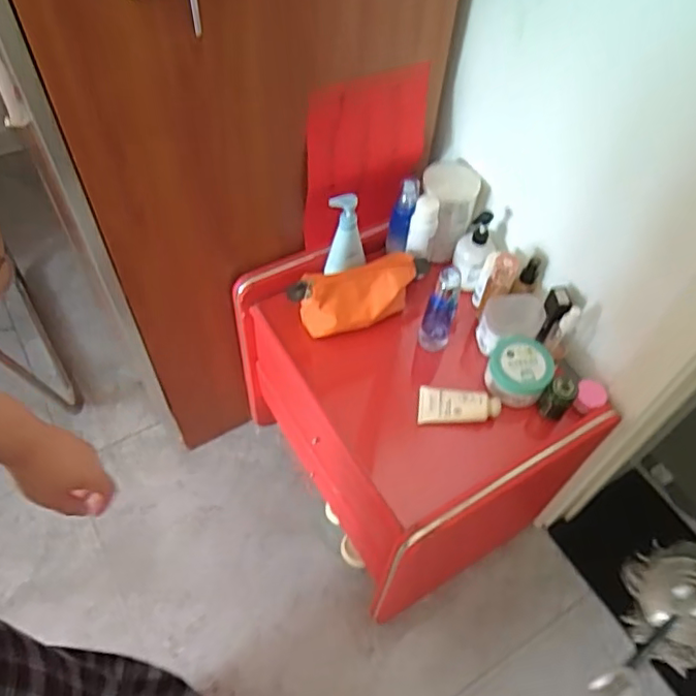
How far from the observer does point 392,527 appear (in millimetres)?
835

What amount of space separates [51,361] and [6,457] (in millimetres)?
1109

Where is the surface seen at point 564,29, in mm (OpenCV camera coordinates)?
(316, -464, 899)

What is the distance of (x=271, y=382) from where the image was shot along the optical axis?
118.6cm

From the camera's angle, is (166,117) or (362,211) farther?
(362,211)

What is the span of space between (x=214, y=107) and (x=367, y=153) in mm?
271

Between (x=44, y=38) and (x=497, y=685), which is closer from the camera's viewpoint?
(x=44, y=38)

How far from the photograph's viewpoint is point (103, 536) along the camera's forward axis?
4.199 feet

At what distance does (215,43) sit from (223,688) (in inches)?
40.60

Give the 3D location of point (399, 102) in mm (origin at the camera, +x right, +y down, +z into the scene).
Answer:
(77, -364, 924)

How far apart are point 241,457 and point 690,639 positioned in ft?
3.158

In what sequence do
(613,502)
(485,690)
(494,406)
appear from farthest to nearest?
(613,502) → (485,690) → (494,406)

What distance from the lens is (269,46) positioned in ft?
2.453

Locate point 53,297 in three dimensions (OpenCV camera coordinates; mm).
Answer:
(-750, -127, 1607)

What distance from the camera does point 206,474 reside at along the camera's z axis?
4.442 feet

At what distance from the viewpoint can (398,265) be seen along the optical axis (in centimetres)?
97.0

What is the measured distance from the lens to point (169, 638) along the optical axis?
1.157m

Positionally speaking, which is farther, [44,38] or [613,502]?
[613,502]

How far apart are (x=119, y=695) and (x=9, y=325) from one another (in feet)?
3.543

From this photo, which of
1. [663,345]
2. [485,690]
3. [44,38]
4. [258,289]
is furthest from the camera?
[485,690]

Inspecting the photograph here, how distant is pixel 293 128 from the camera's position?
2.869ft

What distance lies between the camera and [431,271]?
1067 mm

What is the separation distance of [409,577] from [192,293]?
2.156 ft
